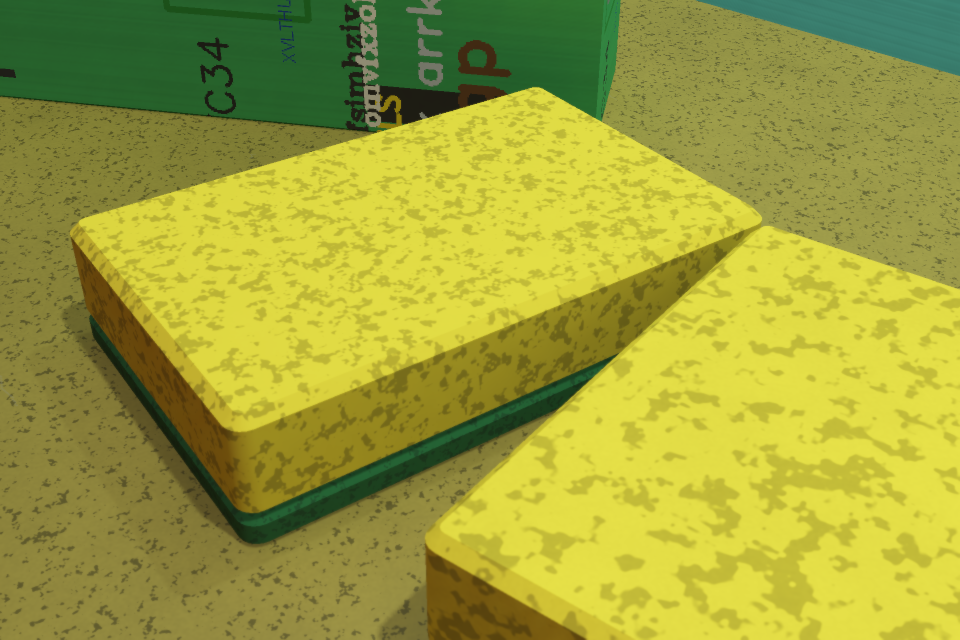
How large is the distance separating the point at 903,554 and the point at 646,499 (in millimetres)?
33

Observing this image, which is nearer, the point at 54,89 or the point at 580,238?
the point at 580,238

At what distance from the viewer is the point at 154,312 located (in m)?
0.198

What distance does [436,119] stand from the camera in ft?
0.852

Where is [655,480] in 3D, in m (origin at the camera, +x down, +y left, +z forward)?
(0.022, -0.024, 0.161)

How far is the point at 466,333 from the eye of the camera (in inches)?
7.68

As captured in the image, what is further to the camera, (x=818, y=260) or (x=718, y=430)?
(x=818, y=260)

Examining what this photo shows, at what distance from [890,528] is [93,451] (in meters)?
0.135

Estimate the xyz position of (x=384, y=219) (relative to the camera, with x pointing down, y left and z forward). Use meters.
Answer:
(-0.019, 0.018, 0.224)

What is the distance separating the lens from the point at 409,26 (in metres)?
0.294

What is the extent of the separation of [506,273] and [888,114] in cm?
16.8

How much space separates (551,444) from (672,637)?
0.037 metres

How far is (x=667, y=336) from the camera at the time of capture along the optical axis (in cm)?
18.9

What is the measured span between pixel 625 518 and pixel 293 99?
0.630ft

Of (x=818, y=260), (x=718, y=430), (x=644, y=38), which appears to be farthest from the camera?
(x=644, y=38)

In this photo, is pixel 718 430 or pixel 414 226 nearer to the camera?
pixel 718 430

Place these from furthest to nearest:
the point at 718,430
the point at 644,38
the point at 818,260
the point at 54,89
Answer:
1. the point at 644,38
2. the point at 54,89
3. the point at 818,260
4. the point at 718,430

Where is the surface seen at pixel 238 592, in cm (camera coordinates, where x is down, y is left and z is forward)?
(4.2, 3.8, 18.2)

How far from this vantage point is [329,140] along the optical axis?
0.311 meters

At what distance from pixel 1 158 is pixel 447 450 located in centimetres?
16.5

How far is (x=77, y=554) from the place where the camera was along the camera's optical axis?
18.9 centimetres

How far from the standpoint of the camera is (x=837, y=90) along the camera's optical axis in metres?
0.339

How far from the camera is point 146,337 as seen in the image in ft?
0.650
